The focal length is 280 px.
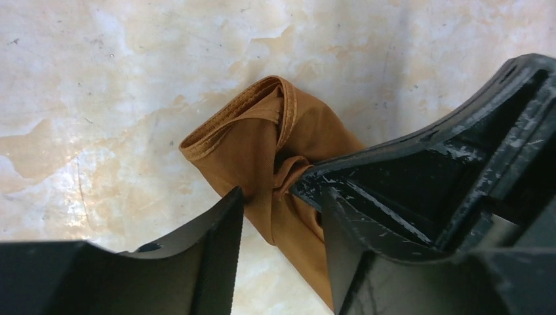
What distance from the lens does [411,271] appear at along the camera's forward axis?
0.150 ft

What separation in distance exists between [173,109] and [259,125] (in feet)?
0.184

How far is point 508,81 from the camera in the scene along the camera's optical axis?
92mm

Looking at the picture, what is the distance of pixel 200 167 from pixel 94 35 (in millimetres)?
91

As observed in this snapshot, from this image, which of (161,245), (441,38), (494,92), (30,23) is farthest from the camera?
(441,38)

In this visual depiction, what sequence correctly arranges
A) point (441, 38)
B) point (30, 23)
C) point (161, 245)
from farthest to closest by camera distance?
1. point (441, 38)
2. point (30, 23)
3. point (161, 245)

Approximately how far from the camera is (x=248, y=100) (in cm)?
16.4

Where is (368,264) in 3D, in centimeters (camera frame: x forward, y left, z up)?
(6.8, -2.1, -2.6)

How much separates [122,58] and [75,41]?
2.4 cm

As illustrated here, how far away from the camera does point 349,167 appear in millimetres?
140

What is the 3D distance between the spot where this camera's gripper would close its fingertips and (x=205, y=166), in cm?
4.4

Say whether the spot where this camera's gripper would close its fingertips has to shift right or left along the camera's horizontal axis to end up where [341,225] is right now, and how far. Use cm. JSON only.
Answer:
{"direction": "right", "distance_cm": 2.0}

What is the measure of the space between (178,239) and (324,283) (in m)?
0.131

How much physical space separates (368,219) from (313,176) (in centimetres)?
5.6

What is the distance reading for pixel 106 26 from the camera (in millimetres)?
153

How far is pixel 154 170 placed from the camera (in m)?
0.166

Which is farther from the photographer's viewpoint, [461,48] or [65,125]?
[461,48]

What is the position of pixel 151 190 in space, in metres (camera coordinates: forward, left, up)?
(0.167, 0.078, -0.020)

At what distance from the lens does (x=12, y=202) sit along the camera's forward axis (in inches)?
5.94

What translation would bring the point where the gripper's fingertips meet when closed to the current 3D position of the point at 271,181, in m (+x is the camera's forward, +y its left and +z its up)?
(0.001, 0.006, 0.007)

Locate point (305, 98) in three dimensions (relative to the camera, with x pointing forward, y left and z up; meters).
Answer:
(0.155, -0.013, 0.032)

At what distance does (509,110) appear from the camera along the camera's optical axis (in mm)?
95

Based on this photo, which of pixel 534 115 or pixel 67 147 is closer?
pixel 534 115

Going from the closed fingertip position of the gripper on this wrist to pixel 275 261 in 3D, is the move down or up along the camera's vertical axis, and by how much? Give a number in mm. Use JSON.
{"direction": "down", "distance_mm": 51}

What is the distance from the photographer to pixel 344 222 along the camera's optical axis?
9.7 centimetres

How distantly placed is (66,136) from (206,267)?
0.429ft

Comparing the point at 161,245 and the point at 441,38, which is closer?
the point at 161,245
